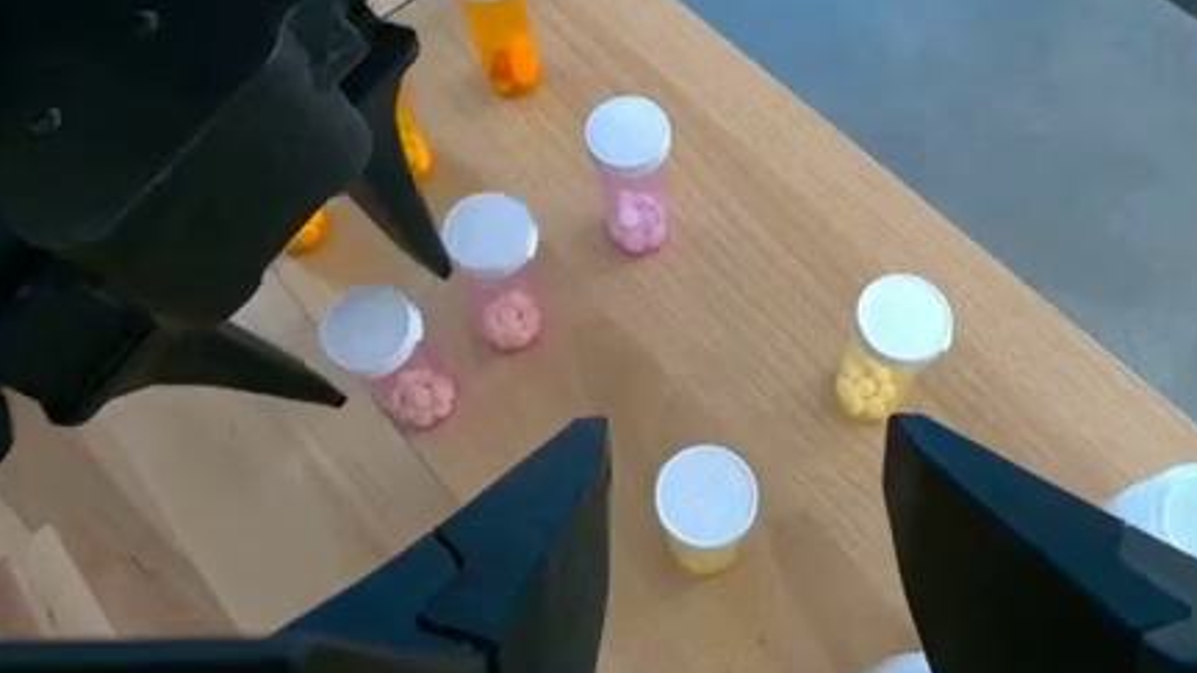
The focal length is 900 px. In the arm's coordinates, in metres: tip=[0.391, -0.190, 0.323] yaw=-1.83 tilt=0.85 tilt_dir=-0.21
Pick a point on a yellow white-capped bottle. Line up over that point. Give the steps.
Yellow white-capped bottle: at (705, 502)
Where the gripper would land: (744, 646)
Error right in the picture ≈ -0.010 m
Error up in the picture ≈ 0.026 m
Picture right, in the arm's axes = (cos(yaw), sin(yaw)) = (cos(-1.83), sin(-1.83)) = (-0.256, -0.967)
Picture up, in the arm's axes = (-sin(yaw), cos(yaw)) = (0.967, -0.256)
Move = error right × picture right + error up × picture up = -0.010 × (-0.256, -0.967) + 0.026 × (0.967, -0.256) = (0.028, 0.003) m
Target = tip + move = (0.391, -0.190) + (0.028, 0.003) = (0.419, -0.187) m
Distance to move = √(0.028² + 0.003²) = 0.028 m
Lined up before moving (within 0.02 m)? 0.028 ≥ 0.02, so no
